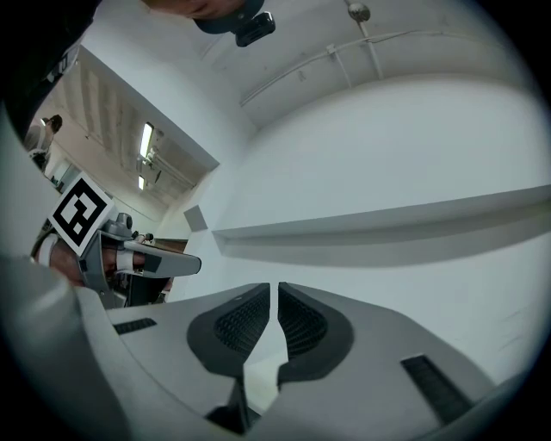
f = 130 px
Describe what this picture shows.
A fisheye view from a gripper with grey jaws and black finger pads shows a plain white wall with a ledge, with another gripper-like device bearing a black-and-white square marker on the left.
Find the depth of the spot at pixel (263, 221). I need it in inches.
Approximately 24.7 in.
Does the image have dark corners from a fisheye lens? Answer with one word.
Yes
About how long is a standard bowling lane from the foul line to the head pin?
It is about 18.3 metres, or 60 feet, long.
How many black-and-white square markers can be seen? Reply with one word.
One
